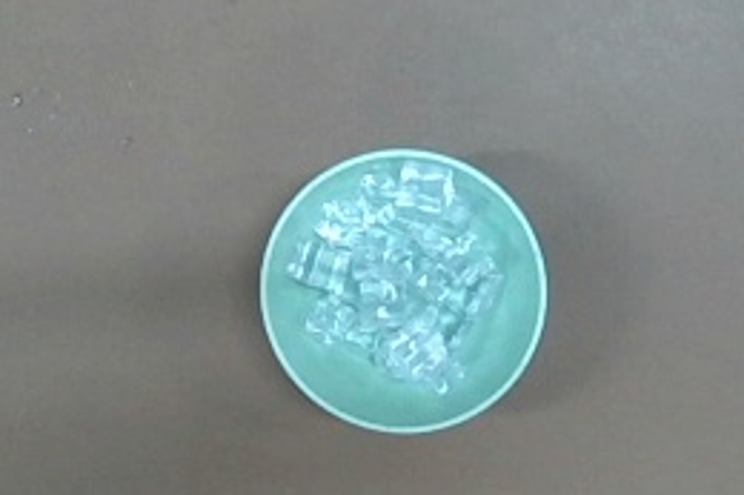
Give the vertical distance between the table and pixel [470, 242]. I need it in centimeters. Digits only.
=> 2.8
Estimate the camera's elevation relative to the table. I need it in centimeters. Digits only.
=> 56.4
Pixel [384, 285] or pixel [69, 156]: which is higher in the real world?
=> pixel [384, 285]
